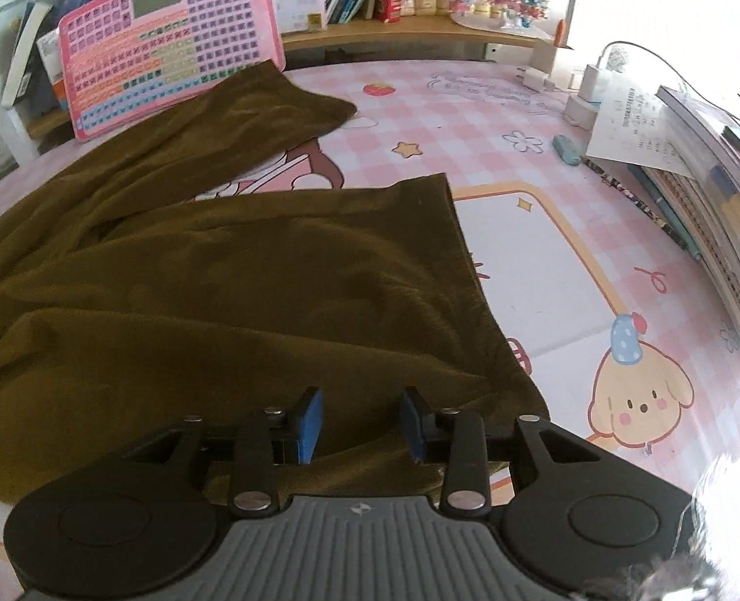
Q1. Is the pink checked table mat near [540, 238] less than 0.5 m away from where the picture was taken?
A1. yes

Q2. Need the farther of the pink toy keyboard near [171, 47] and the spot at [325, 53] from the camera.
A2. It would be the spot at [325, 53].

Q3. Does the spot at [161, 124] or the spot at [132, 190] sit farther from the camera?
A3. Looks like the spot at [161, 124].

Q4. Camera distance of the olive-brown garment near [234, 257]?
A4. Depth: 0.222 m.

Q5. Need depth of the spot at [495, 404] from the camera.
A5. Approximately 0.151 m.

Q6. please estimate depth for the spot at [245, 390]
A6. It's 0.158 m away.

